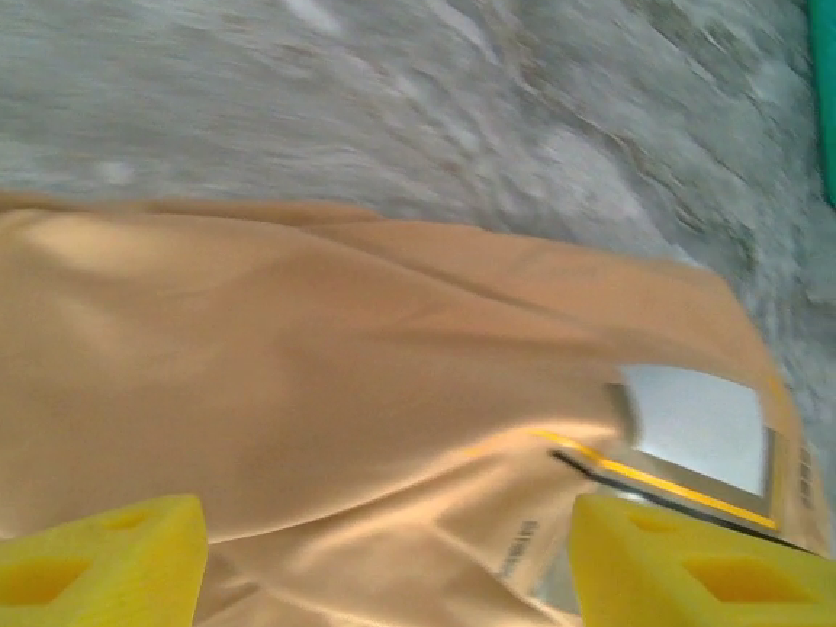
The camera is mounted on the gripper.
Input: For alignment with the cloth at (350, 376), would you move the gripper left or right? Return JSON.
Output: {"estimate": "left"}
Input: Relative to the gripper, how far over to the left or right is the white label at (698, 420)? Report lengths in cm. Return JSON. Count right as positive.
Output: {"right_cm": 11.3}
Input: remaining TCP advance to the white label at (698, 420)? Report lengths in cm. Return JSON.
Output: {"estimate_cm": 9.9}
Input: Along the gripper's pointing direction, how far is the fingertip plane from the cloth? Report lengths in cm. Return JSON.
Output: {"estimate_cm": 9.6}
